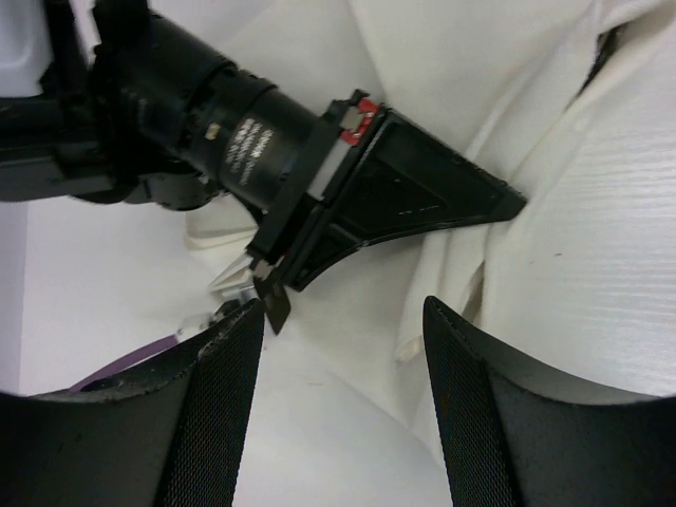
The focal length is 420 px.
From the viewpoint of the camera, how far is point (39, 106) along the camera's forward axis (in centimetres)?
15.6

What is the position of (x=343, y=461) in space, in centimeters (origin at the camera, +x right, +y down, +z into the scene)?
(0.0, 12.9, 25.9)

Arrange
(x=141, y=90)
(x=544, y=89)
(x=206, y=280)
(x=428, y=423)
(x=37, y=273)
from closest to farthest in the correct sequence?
1. (x=141, y=90)
2. (x=544, y=89)
3. (x=428, y=423)
4. (x=206, y=280)
5. (x=37, y=273)

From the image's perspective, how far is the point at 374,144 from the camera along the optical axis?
0.596ft

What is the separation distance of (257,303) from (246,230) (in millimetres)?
171

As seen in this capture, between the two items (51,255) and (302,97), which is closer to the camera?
(302,97)

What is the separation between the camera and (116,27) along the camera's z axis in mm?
175

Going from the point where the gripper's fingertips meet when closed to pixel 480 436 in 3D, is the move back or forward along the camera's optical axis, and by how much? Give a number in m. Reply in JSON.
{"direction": "back", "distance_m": 0.063}

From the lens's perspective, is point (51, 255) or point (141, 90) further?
point (51, 255)

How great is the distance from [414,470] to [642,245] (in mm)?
167

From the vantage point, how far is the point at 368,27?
0.261 meters

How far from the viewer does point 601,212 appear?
0.197 m

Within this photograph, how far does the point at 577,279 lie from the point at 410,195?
0.092m

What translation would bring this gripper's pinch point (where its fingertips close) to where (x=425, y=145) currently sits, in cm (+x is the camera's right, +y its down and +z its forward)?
(3.8, -6.8, 3.8)

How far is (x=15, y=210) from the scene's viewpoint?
47.7 centimetres

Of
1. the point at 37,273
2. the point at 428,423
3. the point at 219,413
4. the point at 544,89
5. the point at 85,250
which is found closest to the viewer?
the point at 219,413

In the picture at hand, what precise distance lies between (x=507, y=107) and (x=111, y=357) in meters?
0.385

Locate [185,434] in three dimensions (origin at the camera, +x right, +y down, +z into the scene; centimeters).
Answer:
(-3.0, 3.4, 7.8)

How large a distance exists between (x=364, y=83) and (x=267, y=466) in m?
0.266

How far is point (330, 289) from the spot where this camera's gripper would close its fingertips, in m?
0.119

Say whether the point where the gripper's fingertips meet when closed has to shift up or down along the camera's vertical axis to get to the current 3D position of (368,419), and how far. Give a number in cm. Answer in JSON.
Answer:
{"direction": "down", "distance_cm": 8.2}

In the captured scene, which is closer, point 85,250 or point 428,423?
point 428,423

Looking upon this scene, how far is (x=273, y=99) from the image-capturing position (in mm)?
187

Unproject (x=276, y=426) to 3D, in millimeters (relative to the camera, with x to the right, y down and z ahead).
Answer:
(-47, 118, 285)

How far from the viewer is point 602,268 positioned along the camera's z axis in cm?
19.6

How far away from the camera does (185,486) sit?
0.078 meters

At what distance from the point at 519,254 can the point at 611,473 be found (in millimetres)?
177
